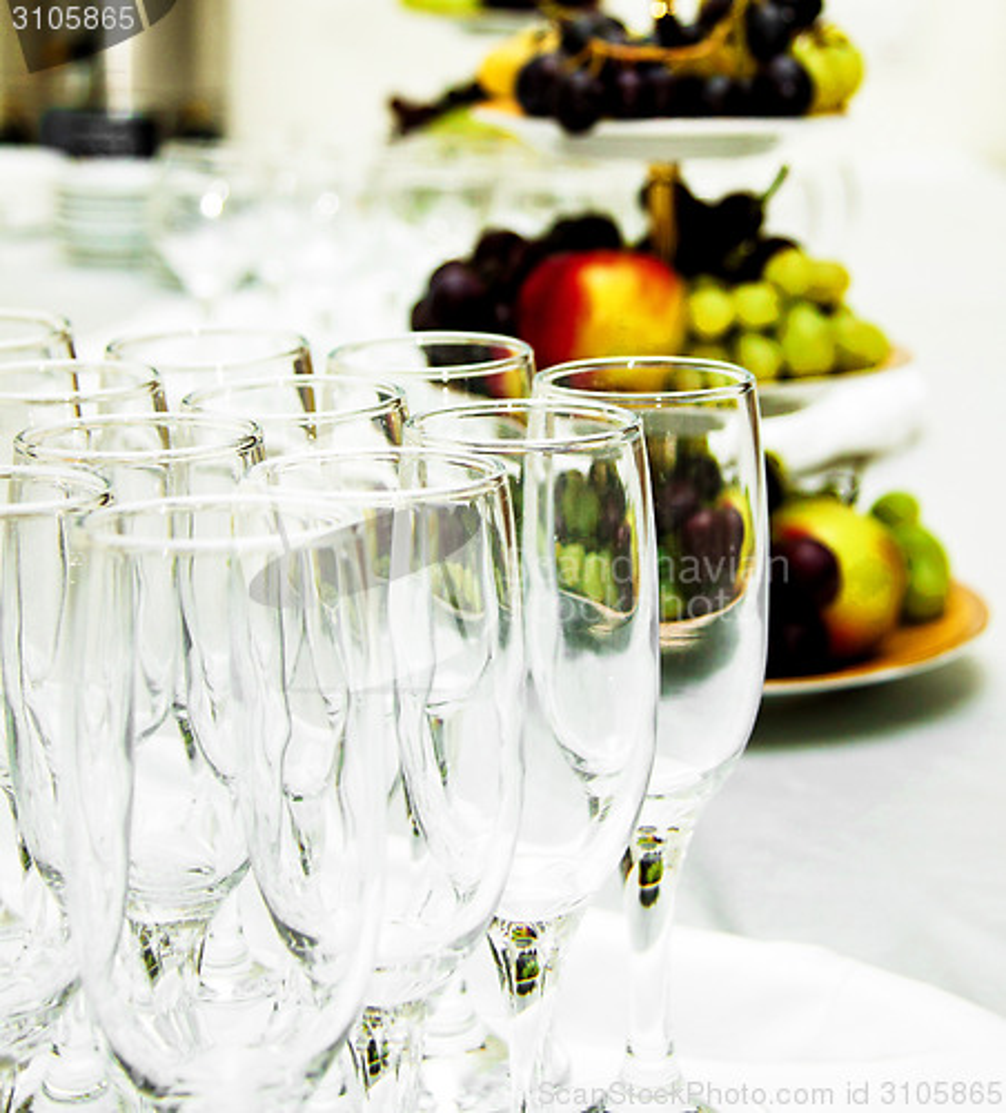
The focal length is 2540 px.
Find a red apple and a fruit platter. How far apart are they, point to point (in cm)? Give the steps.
Red apple: pixel (602, 308), depth ≈ 104.1 cm
Fruit platter: pixel (662, 292), depth ≈ 105.8 cm
Difference in the image plane ≈ 2.7 cm
Depth difference = 105.8 - 104.1 = 1.7 cm
Distance = sqrt(difference in the image plane^2 + depth difference^2) = sqrt(2.7^2 + 1.7^2) = 3.2 cm
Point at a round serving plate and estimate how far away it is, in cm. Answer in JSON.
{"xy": [659, 134], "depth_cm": 110.6}
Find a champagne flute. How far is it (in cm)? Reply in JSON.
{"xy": [448, 386], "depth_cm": 75.3}
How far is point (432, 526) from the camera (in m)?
0.604
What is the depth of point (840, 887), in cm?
82.5
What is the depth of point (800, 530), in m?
0.973
